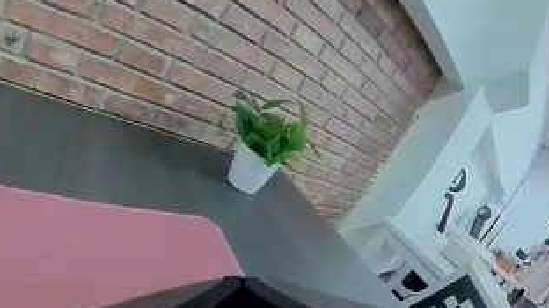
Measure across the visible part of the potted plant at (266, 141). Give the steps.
True size ≈ 14.3 cm
Edge pixels: (240, 141), (309, 143)
Size in the image = √((309 − 240)² + (143 − 141)²) = 69 px
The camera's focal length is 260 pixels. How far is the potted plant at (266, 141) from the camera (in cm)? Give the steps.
Depth = focal length × true size ÷ size in the image = 260 × 14.3 ÷ 69 = 53.9 cm
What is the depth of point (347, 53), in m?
0.76
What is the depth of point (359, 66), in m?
0.81
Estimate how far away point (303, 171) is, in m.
0.94
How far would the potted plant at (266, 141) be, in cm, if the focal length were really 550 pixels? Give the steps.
Depth = focal length × true size ÷ size in the image = 550 × 14.3 ÷ 69 = 114.0 cm
